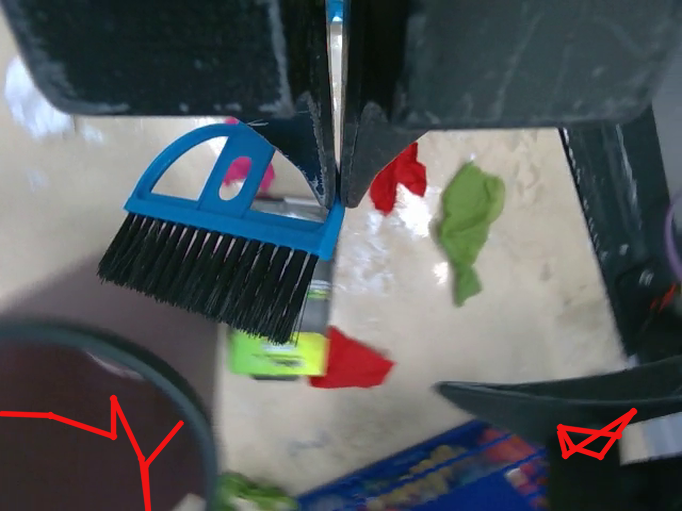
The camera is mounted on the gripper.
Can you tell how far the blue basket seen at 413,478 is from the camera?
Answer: around 19.9 inches
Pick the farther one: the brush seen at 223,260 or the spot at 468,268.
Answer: the spot at 468,268
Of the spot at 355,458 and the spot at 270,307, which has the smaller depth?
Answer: the spot at 270,307
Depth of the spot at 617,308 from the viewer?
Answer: around 22.0 inches
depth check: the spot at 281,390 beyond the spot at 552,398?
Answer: yes
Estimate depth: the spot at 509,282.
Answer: around 20.6 inches
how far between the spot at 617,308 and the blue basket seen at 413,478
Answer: around 13.8 inches
